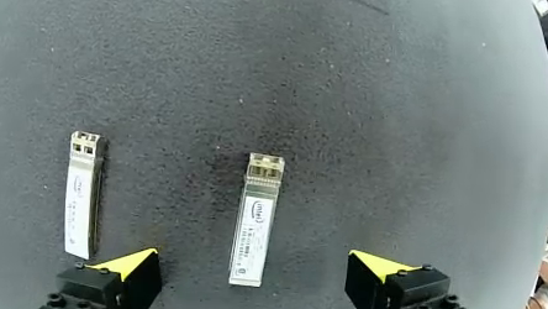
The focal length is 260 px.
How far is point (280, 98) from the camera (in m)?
0.113
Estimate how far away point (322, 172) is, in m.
0.115
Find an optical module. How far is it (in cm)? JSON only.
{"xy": [257, 218], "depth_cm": 10.4}
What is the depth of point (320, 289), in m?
0.114
